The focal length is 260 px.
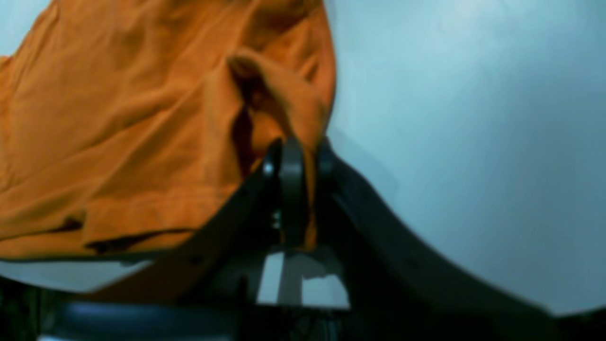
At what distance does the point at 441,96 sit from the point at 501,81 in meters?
0.022

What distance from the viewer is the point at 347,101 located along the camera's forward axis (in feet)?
0.426

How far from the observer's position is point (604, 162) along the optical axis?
0.296 feet

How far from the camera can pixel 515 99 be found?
4.01 inches

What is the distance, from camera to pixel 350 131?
0.423 feet

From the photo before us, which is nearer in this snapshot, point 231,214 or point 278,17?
point 231,214

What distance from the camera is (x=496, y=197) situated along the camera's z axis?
0.338 ft

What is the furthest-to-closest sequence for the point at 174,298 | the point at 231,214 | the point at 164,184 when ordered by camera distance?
the point at 164,184 > the point at 231,214 > the point at 174,298

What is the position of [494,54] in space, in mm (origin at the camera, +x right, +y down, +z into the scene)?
(77, -47, 105)

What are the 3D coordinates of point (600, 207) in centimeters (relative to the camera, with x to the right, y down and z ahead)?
(10.5, 1.3, 9.0)

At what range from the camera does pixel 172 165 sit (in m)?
0.152

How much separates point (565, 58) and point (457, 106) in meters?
0.039

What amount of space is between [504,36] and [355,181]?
0.087 metres

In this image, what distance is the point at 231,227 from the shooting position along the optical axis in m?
0.068

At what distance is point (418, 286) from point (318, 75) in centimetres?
10.7

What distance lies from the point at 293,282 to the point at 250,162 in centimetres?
6.9

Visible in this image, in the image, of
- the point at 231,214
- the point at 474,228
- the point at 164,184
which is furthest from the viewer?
the point at 164,184

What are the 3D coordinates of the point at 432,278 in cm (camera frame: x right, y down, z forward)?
(2.6, 2.2, 5.2)

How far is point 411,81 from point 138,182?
0.522ft

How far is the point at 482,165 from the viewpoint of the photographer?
0.346 ft

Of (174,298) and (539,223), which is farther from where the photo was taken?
(539,223)

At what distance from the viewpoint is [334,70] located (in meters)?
0.130

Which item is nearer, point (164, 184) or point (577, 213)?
point (577, 213)
